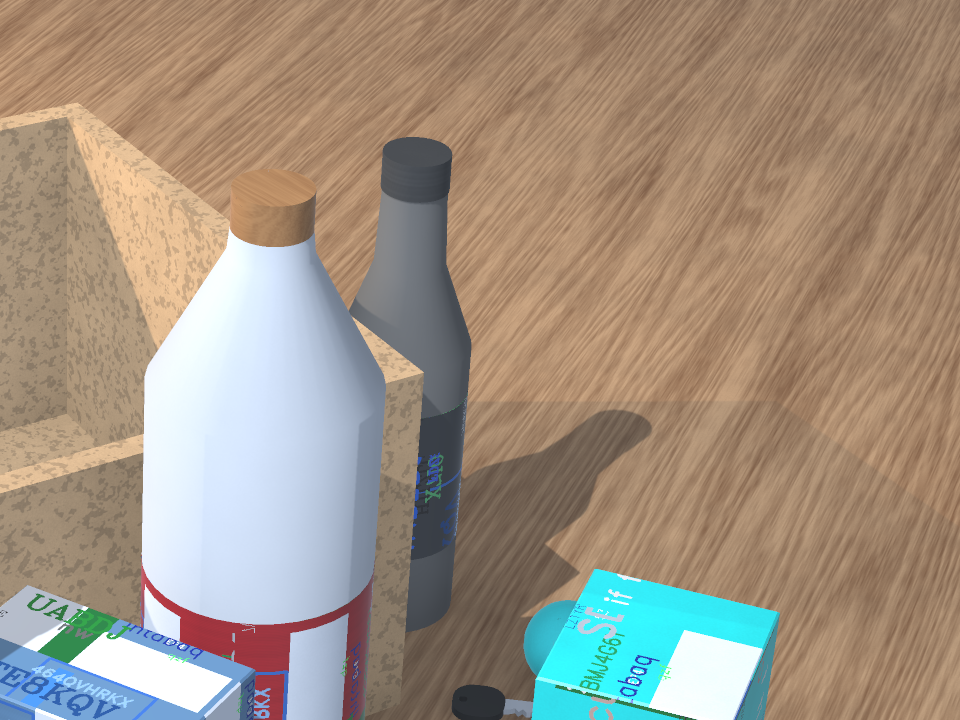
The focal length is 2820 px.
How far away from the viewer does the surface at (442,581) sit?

4.3 feet.

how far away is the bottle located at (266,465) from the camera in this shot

3.3 feet.

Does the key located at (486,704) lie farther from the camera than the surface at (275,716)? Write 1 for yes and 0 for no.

1

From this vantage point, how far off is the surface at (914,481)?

4.8 feet.

